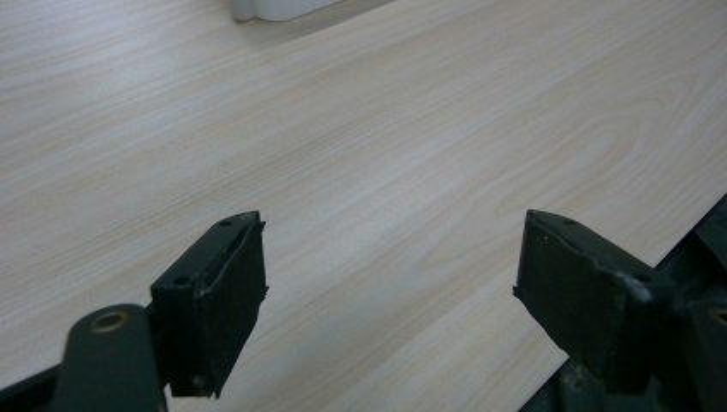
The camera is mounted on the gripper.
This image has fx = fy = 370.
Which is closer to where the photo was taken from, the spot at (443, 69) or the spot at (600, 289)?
spot at (600, 289)
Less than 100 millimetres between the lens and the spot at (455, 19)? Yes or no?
No.
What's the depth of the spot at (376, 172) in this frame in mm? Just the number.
190
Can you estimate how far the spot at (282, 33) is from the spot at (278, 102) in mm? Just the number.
56
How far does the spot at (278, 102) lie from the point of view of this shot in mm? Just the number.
203
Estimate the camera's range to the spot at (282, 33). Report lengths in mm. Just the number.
229
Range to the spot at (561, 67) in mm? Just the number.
246
